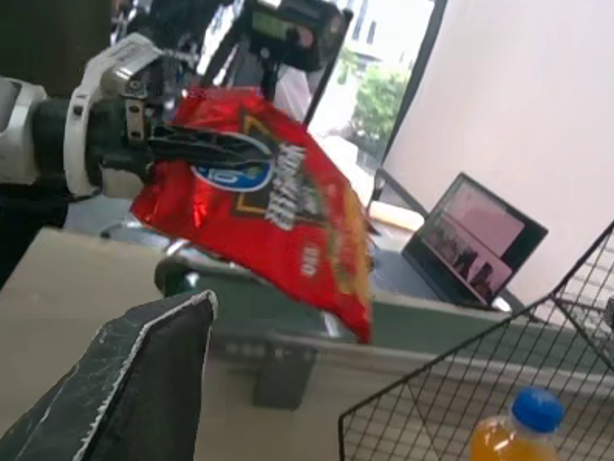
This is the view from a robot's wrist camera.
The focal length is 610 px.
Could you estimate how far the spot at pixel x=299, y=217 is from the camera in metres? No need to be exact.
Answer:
0.40
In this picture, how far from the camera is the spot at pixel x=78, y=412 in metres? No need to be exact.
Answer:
0.07
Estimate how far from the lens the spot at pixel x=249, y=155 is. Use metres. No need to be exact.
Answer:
0.41
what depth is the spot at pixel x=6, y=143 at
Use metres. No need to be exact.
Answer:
0.38
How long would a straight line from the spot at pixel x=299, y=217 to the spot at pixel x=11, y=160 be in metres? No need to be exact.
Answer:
0.18
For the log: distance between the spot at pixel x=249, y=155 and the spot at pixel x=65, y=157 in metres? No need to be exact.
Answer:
0.11
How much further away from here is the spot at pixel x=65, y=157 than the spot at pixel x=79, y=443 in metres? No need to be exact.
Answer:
0.32
